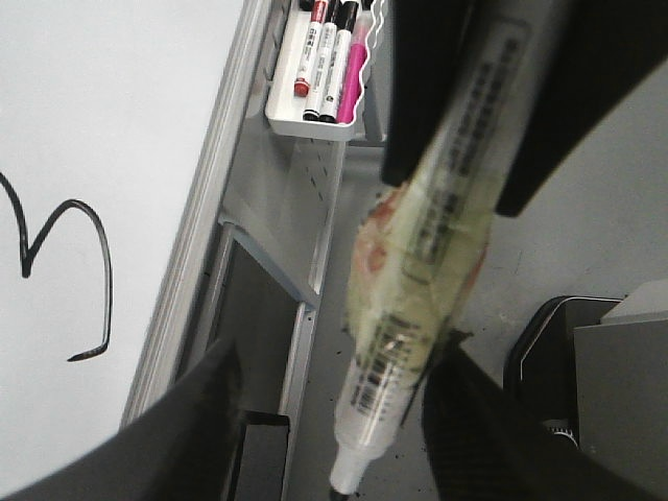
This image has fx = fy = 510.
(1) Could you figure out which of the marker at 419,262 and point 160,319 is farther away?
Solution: point 160,319
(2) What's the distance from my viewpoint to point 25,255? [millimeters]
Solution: 225 mm
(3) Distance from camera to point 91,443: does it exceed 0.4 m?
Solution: no
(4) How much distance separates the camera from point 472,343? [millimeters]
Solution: 1042 mm
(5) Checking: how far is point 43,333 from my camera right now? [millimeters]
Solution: 226 mm
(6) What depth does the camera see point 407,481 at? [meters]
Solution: 0.970 m
